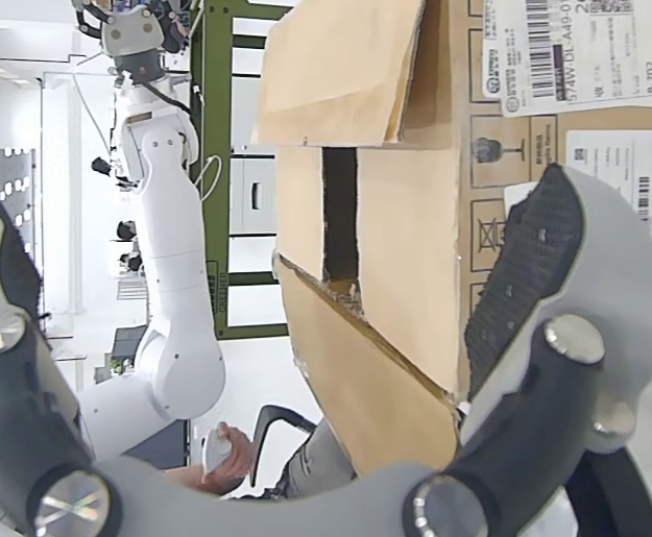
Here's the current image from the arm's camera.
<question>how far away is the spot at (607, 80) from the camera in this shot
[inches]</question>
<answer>9 inches.</answer>
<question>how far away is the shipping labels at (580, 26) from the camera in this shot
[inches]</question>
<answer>9 inches.</answer>
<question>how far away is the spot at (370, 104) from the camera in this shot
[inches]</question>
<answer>10 inches.</answer>
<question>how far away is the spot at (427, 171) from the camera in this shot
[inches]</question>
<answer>9 inches.</answer>
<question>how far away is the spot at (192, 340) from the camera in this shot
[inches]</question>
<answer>26 inches.</answer>
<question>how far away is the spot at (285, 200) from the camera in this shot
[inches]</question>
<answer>19 inches.</answer>
